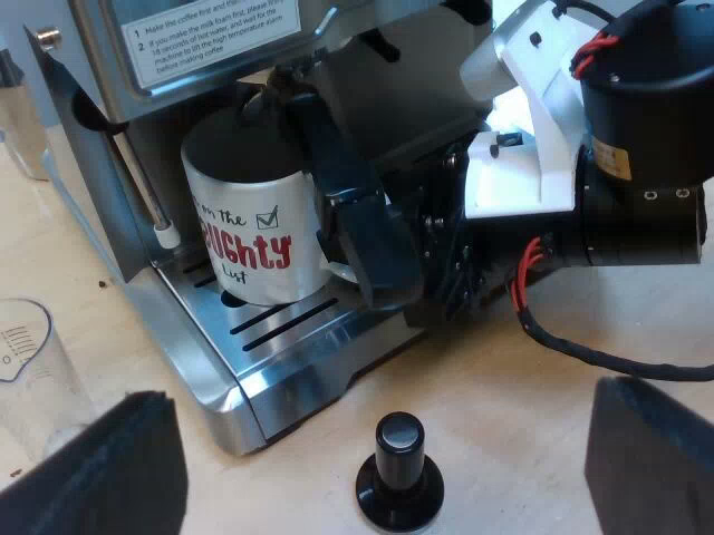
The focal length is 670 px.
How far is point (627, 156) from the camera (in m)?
0.28
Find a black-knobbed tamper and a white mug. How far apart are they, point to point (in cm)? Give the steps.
Black-knobbed tamper: pixel (399, 473), depth: about 34.3 cm
White mug: pixel (240, 217), depth: about 35.5 cm
Difference in the image plane: about 15.5 cm
Depth difference = 35.5 - 34.3 = 1.2 cm
Distance = sqrt(difference in the image plane^2 + depth difference^2) = sqrt(15.5^2 + 1.2^2) = 15.5 cm
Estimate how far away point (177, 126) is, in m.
0.37
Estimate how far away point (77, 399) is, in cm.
36.8
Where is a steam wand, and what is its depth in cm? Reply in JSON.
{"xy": [151, 201], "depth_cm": 38.8}
